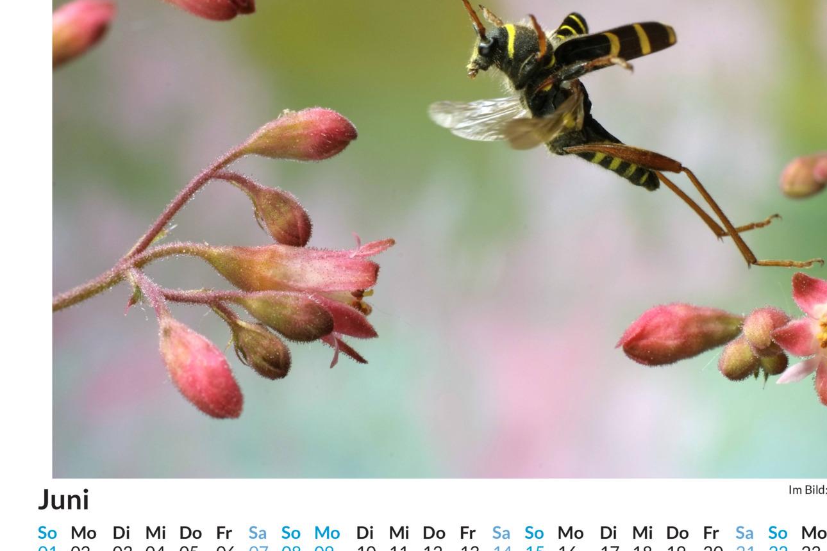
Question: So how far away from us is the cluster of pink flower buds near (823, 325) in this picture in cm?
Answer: 8.4

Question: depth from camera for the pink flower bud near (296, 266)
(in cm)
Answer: 8.2

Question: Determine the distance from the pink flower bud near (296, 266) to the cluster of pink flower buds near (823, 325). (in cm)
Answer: 2.8

